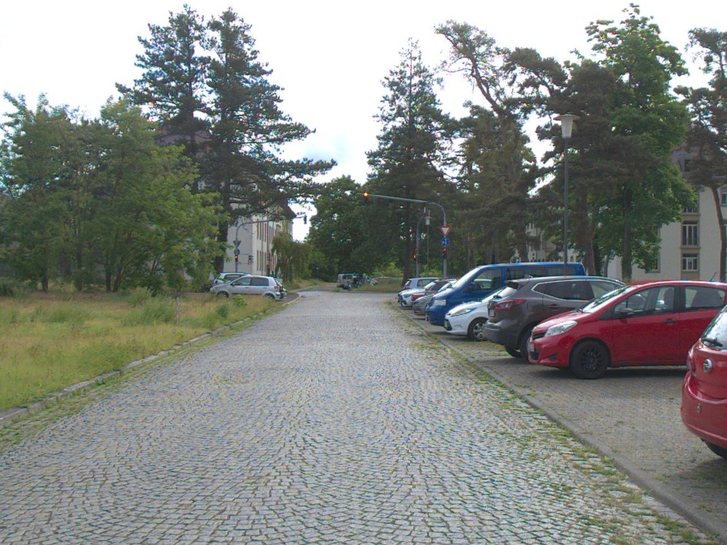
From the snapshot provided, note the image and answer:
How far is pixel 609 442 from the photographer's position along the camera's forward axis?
8.56m

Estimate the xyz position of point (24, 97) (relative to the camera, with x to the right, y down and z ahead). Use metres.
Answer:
(-17.40, -8.59, 46.48)

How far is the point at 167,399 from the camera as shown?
11.5 metres

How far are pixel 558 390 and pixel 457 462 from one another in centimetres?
541

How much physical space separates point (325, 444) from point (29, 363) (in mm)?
8577

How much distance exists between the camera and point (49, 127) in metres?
46.0

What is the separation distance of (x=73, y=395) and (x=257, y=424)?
13.2ft

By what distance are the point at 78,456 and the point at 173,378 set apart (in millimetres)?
5987

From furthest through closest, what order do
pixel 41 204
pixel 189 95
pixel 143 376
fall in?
pixel 189 95 → pixel 41 204 → pixel 143 376

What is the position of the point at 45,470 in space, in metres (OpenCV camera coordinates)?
(-2.52, 1.50, 7.20)

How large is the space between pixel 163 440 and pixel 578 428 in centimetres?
426

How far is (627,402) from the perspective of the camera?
11.3 metres

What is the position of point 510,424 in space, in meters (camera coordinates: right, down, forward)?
(1.57, 1.55, 9.50)

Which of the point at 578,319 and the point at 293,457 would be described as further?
the point at 578,319

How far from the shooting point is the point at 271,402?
35.6 feet

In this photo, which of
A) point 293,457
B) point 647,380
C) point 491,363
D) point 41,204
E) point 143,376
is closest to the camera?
point 293,457

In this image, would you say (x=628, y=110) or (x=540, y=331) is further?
(x=628, y=110)

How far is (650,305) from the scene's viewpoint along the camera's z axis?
47.1ft

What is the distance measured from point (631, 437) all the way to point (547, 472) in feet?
6.78

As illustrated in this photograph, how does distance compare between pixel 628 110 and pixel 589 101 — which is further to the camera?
pixel 628 110

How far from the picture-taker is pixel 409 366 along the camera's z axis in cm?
1534

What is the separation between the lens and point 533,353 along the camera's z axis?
49.6 ft

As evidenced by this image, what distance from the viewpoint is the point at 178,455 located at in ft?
25.2
